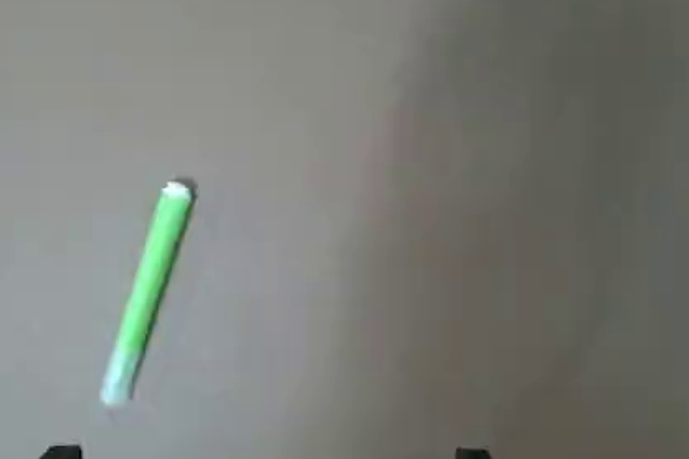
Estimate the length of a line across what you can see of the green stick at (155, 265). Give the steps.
Real size ≈ 13.0 cm
Opposite edges: (113, 406), (180, 183)
Size in pixels = √((180 − 113)² + (406 − 183)²) = 233 px
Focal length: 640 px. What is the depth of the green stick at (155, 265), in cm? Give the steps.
Depth = focal length × real size / size in pixels = 640 × 13.0 / 233 = 35.7 cm
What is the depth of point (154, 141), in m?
0.336
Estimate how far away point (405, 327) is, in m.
0.335
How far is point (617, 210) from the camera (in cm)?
31.9
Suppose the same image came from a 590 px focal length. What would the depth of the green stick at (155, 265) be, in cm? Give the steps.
Depth = focal length × real size / size in pixels = 590 × 13.0 / 233 = 32.9 cm
